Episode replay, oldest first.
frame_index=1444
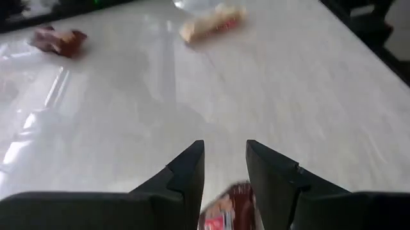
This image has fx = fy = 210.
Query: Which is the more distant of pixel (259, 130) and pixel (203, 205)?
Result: In terms of distance to the camera, between pixel (259, 130) and pixel (203, 205) the larger belongs to pixel (259, 130).
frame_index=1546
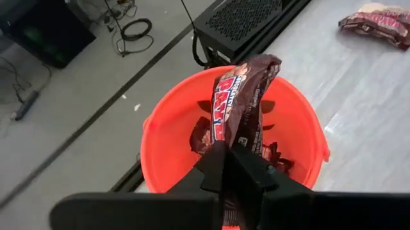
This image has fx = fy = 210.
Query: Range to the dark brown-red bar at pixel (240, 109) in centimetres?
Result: The dark brown-red bar at pixel (240, 109) has a depth from the camera of 10.4 centimetres.
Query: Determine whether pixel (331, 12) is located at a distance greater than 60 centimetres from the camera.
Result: No.
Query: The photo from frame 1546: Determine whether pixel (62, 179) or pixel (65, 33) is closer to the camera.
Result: From the camera's viewpoint, the closer of pixel (62, 179) and pixel (65, 33) is pixel (62, 179).
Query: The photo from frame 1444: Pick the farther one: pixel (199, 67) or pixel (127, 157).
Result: Checking pixel (199, 67) against pixel (127, 157), the farther from the camera turns out to be pixel (199, 67).
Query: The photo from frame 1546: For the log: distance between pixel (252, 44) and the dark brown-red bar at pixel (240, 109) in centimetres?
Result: As the crow flies, pixel (252, 44) to the dark brown-red bar at pixel (240, 109) is 29.4 centimetres.
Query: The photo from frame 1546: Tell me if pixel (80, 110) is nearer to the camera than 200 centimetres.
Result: Yes.
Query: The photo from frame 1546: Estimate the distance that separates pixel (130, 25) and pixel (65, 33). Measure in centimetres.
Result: The distance of pixel (130, 25) from pixel (65, 33) is about 57.3 centimetres.
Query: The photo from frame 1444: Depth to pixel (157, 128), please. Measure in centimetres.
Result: The estimated depth of pixel (157, 128) from the camera is 21.1 centimetres.
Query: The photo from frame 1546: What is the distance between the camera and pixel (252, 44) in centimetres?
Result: Pixel (252, 44) is at a depth of 36.4 centimetres.
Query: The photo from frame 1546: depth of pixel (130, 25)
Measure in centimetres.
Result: Along the camera's viewing axis, pixel (130, 25) is 195.3 centimetres out.
